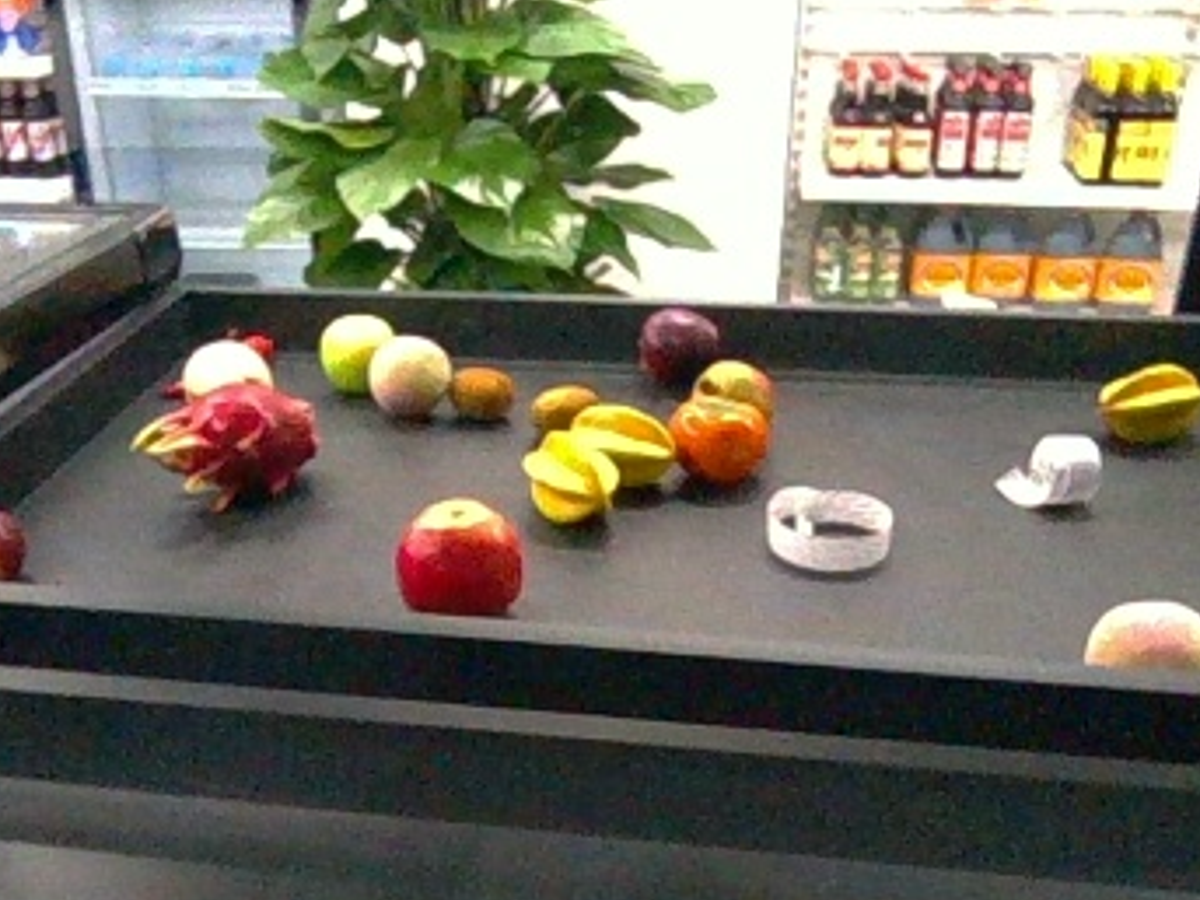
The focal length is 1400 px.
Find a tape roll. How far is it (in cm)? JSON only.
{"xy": [820, 530], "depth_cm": 114.4}
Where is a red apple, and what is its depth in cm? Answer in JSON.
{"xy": [463, 548], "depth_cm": 101.2}
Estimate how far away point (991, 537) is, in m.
1.149
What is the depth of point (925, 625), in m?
1.025
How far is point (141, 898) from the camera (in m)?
0.780
